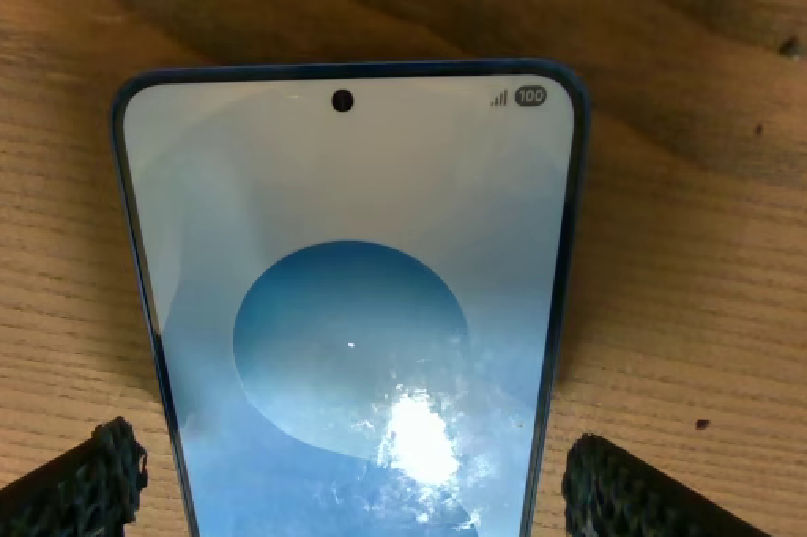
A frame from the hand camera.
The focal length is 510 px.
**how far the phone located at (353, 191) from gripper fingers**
2.0 in

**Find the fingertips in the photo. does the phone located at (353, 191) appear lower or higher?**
higher

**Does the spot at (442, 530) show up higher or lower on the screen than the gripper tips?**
lower

